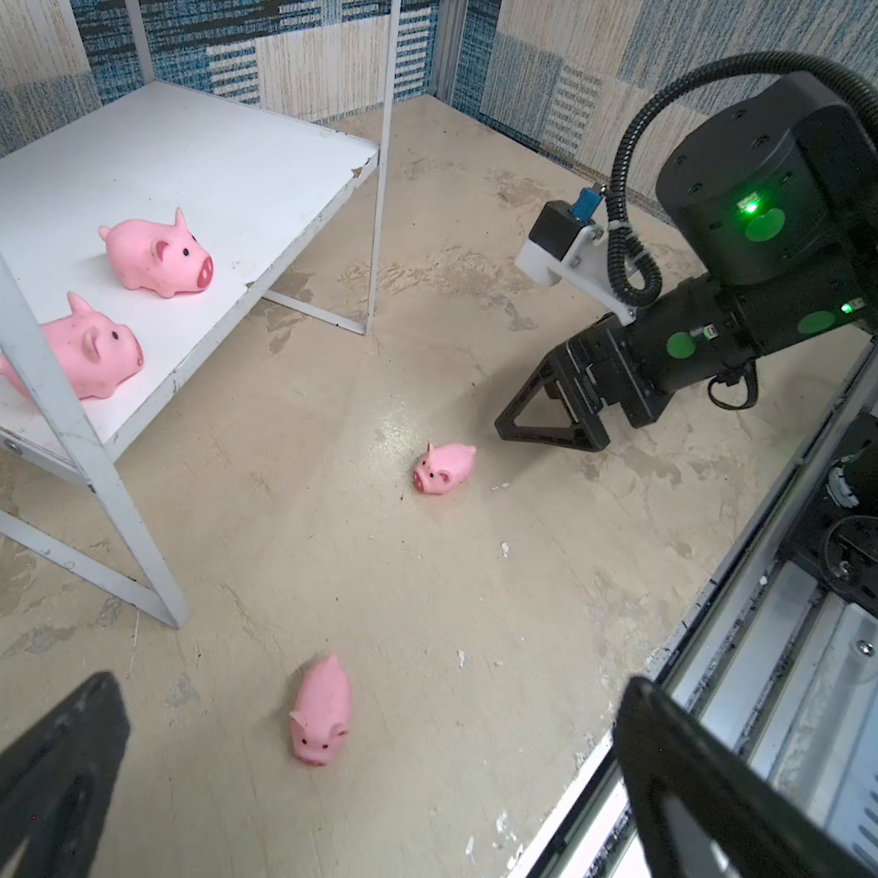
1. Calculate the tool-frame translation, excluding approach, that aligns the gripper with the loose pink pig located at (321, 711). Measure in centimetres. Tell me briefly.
About 2.7 centimeters left and 16.0 centimeters down.
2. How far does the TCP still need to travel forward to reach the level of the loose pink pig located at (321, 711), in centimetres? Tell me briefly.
11.0 centimeters.
